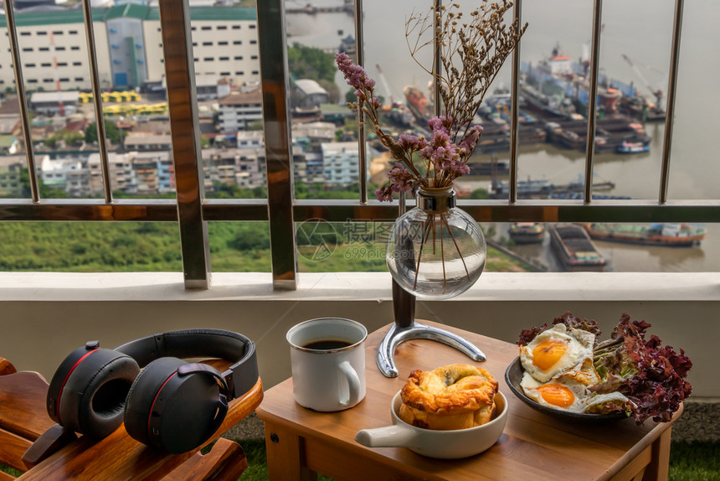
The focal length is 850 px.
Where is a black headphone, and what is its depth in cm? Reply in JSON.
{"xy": [152, 390], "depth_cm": 81.2}
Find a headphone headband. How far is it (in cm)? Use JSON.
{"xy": [200, 349], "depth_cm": 101.1}
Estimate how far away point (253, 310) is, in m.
1.510
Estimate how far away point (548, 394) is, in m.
0.948
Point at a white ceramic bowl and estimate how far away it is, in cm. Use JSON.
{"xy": [435, 438], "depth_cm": 86.4}
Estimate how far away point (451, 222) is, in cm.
105.5
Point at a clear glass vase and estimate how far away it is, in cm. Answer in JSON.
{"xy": [435, 247], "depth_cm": 105.8}
